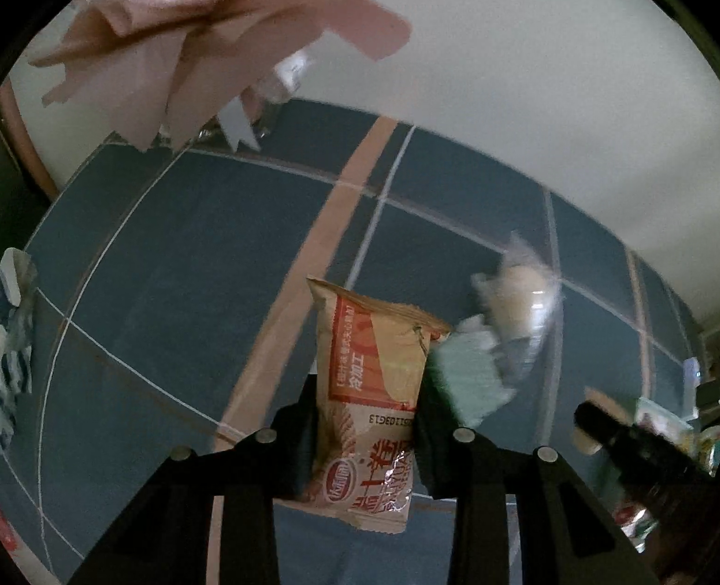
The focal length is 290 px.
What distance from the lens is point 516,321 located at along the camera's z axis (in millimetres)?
182

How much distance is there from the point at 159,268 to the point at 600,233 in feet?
1.77

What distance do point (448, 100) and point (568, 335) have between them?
0.956 ft

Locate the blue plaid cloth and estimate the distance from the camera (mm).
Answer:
[176,269], 191 mm

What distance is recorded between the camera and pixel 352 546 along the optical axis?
0.425 ft

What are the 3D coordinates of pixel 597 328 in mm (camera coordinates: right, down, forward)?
(260, 34, 232)

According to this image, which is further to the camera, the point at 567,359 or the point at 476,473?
the point at 567,359

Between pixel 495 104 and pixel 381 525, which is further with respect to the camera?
pixel 495 104

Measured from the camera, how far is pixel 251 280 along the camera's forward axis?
19.8cm

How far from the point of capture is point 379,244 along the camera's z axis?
22.7cm

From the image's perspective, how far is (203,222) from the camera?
0.21 m

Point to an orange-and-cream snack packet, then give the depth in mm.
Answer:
[372, 399], 84 mm

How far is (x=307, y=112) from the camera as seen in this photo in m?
0.30

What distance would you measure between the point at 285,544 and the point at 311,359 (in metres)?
0.13

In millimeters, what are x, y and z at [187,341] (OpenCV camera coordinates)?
(-120, 32, 171)

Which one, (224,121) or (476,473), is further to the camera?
(224,121)

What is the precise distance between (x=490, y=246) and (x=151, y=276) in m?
0.30

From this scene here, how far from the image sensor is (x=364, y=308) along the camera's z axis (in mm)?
97

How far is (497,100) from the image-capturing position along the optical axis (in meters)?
0.25
